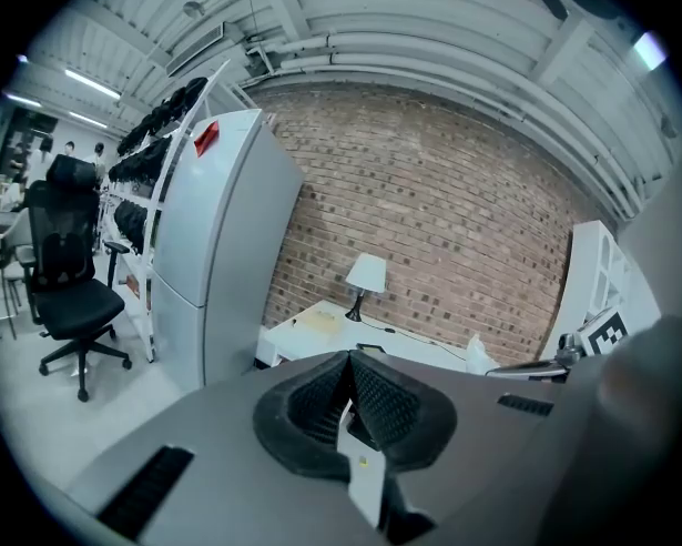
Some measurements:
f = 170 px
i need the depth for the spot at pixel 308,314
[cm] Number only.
67.6
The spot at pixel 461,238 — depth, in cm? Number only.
89.5
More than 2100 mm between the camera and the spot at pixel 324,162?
No
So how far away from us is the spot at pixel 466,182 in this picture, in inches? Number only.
33.9
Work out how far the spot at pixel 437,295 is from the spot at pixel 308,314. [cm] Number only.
77.7
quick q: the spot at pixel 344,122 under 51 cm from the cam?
No
